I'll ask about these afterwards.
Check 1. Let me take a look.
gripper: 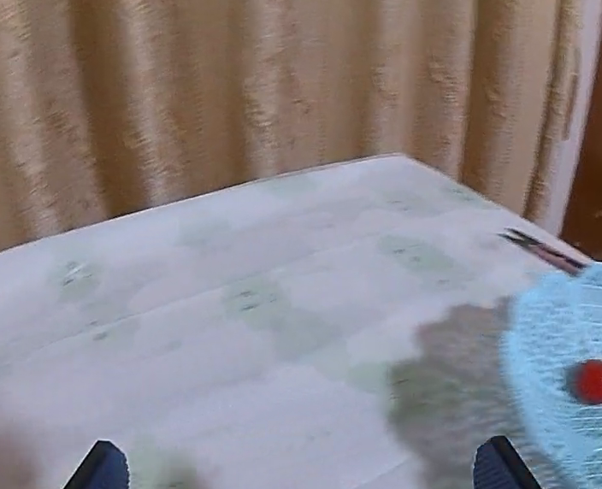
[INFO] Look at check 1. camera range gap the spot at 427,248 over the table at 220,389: 13.2 centimetres
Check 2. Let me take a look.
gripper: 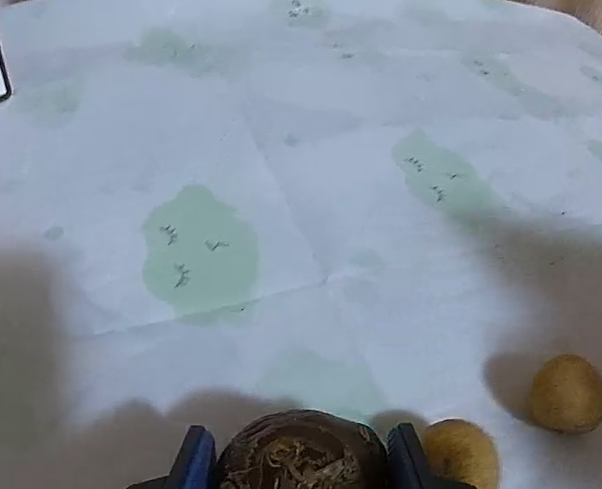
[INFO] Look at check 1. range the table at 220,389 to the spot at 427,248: 21.6 centimetres
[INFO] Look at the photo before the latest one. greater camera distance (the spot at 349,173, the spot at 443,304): the spot at 349,173
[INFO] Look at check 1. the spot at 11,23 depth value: 42.7 centimetres
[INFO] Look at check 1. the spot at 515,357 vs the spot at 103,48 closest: the spot at 515,357
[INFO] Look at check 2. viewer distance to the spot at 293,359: 16.5 centimetres
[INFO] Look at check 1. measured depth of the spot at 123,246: 41.0 centimetres
